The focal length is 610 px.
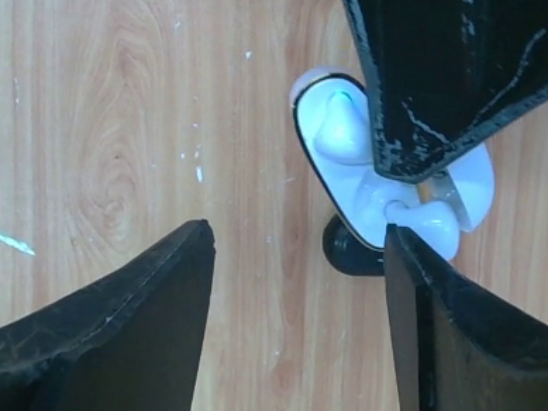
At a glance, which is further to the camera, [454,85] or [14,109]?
[14,109]

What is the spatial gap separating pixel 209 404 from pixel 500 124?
11.53 inches

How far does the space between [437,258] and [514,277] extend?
11.20 inches

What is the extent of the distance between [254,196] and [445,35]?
0.775ft

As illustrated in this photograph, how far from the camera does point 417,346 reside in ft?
0.325

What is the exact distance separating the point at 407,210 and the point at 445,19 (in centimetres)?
6.1

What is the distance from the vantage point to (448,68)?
118 mm

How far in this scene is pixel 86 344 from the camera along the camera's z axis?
0.080m

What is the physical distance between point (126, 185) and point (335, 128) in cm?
20.7

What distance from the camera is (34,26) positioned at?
31.3 cm

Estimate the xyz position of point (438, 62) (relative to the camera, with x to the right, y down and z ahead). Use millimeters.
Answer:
(33, -29, 118)

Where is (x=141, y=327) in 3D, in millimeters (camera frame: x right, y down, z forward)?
(-20, 19, 96)

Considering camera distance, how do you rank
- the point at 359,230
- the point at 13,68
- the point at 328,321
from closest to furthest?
1. the point at 359,230
2. the point at 13,68
3. the point at 328,321

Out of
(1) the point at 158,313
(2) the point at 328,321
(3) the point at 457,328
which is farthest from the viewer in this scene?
(2) the point at 328,321

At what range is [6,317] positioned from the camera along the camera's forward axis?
0.343 metres

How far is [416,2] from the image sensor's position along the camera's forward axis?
110mm

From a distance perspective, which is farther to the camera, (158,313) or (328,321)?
(328,321)

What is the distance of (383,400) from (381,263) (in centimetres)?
10.0

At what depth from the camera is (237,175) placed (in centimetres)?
33.9

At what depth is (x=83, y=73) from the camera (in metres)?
0.320

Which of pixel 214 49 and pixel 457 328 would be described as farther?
pixel 214 49

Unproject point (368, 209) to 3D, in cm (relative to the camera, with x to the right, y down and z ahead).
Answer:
(2.6, 0.1, 16.3)

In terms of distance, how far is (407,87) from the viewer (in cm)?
12.7
